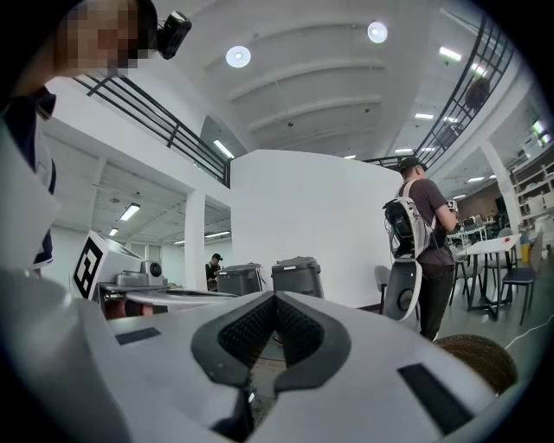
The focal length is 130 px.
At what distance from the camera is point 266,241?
226.7cm

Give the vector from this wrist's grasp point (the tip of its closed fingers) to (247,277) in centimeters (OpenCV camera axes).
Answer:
(-36.5, 59.2, 144.4)

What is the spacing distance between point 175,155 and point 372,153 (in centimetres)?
779.9

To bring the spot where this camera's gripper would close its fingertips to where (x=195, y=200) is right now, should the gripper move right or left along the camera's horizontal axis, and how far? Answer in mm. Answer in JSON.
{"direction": "left", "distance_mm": 1253}

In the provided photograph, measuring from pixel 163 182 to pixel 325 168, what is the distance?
289.4 centimetres

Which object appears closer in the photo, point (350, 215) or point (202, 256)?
point (202, 256)

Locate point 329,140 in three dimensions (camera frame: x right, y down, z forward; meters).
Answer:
(2.322, -3.779, 4.969)

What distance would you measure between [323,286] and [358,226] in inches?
43.85

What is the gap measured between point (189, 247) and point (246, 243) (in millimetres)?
997

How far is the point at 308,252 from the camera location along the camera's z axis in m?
2.039

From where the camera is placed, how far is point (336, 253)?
191.9 cm

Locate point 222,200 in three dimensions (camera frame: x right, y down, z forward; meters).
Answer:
(-1.071, -0.505, 2.457)

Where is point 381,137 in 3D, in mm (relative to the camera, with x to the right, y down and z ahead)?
(4522, -3848, 4118)

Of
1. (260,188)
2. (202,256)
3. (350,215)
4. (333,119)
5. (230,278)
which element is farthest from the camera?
(333,119)

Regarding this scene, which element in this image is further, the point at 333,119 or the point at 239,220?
the point at 333,119

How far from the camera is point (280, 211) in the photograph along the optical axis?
228.7 centimetres

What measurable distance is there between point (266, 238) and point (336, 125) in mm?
5372

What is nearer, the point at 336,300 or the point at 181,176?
the point at 181,176

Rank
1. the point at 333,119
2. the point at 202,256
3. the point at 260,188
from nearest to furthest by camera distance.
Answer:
the point at 202,256, the point at 260,188, the point at 333,119

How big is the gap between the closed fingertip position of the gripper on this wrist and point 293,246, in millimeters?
2054

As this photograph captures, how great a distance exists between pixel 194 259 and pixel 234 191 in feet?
5.383

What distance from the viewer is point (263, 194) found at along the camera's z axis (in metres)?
2.444

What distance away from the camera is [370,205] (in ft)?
6.150

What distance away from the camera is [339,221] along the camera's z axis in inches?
78.03

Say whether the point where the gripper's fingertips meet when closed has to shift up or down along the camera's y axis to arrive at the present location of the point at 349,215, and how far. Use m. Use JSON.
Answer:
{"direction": "up", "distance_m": 0.212}

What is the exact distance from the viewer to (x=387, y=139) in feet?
12.793

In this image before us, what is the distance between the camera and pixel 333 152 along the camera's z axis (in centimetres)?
566.1
